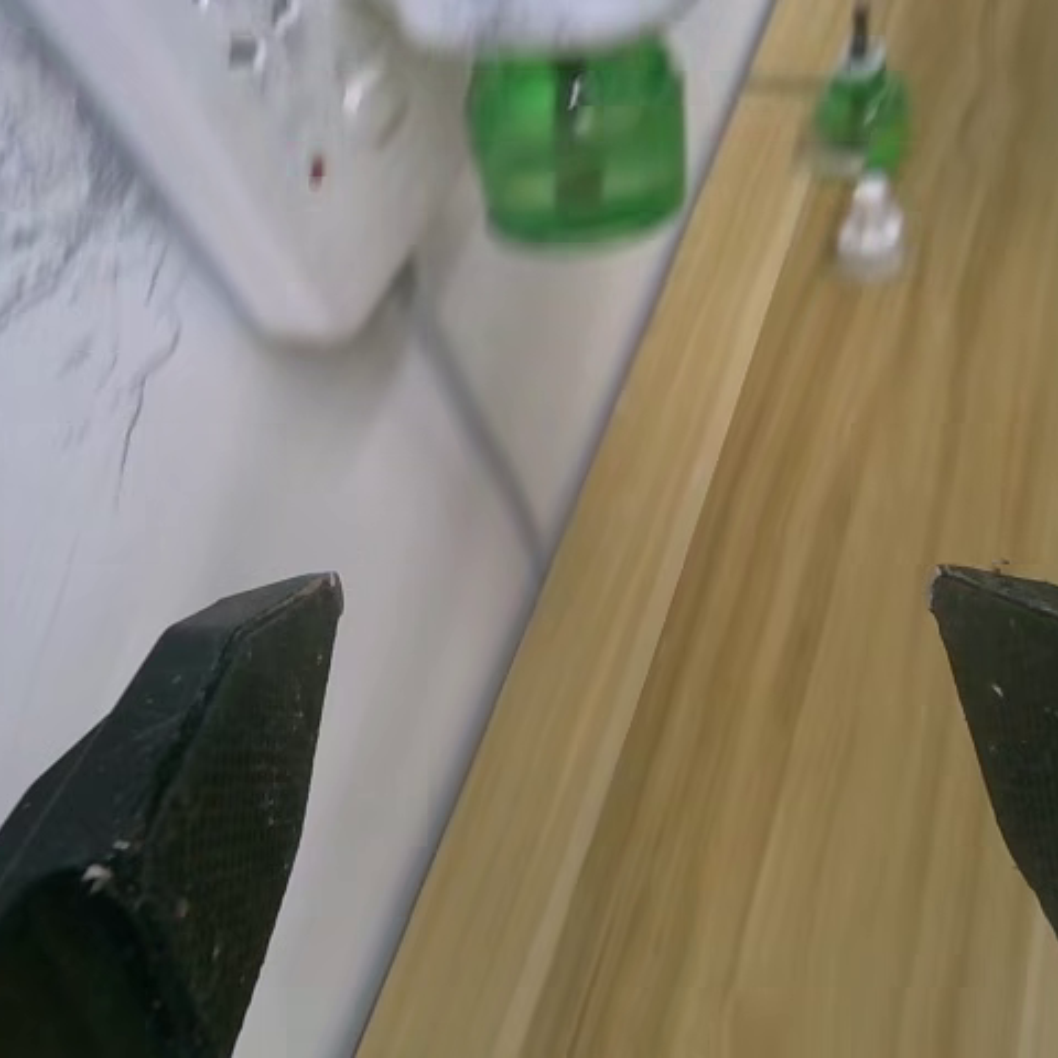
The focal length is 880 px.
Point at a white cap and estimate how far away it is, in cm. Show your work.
Pixel: (869, 241)
Opposite edges: (870, 175), (870, 278)
Apparent span = 278 − 175 = 103 px
True span ≈ 4.3 cm
Distance = focal length × true span / apparent span = 880 × 4.3 / 103 = 36.7 cm
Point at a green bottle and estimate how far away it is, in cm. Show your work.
Pixel: (576, 133)
Opposite edges: (477, 158), (684, 132)
Apparent span = √((684 − 477)² + (158 − 132)²) = 209 px
True span ≈ 4.1 cm
Distance = focal length × true span / apparent span = 880 × 4.1 / 209 = 17.3 cm
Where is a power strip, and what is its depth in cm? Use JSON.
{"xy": [292, 131], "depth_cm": 17.4}
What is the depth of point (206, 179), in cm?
15.7
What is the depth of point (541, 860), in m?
0.303
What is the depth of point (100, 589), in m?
0.182
